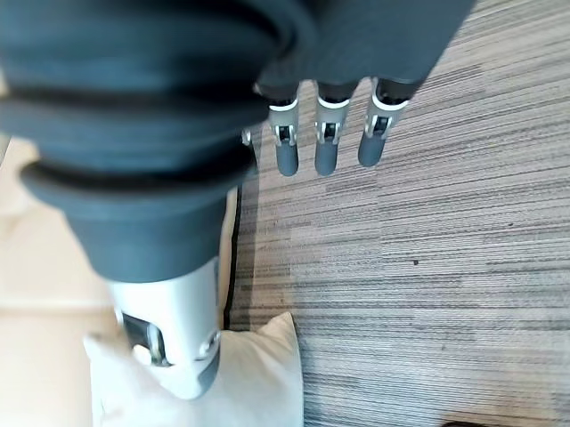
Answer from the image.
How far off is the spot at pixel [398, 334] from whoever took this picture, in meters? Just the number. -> 0.578
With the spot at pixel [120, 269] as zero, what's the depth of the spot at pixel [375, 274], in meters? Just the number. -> 0.566
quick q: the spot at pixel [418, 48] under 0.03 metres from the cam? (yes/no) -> No.
